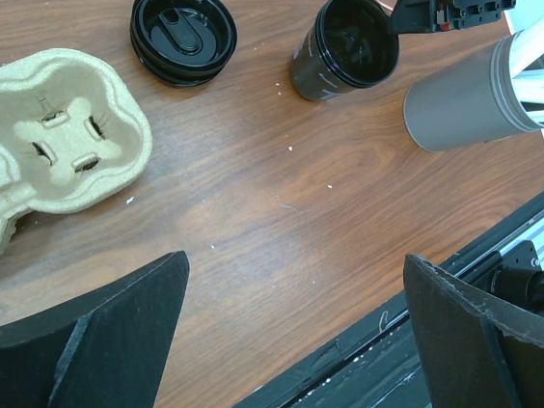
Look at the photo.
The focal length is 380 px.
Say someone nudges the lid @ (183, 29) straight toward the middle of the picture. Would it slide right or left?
right
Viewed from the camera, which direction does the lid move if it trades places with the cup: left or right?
right
